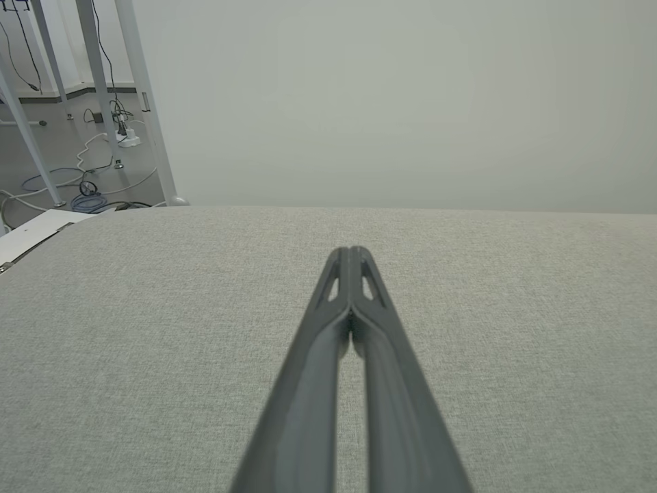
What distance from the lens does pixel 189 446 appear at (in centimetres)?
20.3

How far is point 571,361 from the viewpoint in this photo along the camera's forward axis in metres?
0.246

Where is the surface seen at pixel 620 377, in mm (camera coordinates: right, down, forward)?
(215, 97, 235)

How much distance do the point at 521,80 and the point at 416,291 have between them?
48.8 cm

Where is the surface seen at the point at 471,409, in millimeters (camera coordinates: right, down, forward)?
(95, 108, 219)

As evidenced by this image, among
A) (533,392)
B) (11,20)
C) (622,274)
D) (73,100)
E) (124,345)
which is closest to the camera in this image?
(533,392)

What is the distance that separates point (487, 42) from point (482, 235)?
1.174 ft

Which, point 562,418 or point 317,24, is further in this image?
point 317,24

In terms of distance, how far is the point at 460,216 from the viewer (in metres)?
0.448

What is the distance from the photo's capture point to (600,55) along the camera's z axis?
1.728 feet

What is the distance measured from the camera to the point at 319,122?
0.617 meters

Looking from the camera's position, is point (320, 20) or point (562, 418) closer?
point (562, 418)

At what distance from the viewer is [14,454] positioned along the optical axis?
0.199m

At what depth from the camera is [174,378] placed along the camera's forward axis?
0.784 feet

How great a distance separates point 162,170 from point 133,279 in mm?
441

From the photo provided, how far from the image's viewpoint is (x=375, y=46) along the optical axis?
539mm

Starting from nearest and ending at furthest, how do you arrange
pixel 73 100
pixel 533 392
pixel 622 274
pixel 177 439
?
pixel 177 439, pixel 533 392, pixel 622 274, pixel 73 100

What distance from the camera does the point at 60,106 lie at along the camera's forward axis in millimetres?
2279

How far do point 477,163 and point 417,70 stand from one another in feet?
0.720

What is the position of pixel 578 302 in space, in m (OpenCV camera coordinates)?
(0.229, 0.052, 0.296)

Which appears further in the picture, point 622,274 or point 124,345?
point 622,274

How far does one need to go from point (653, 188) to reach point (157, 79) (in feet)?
3.351

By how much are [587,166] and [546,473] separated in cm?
66.9
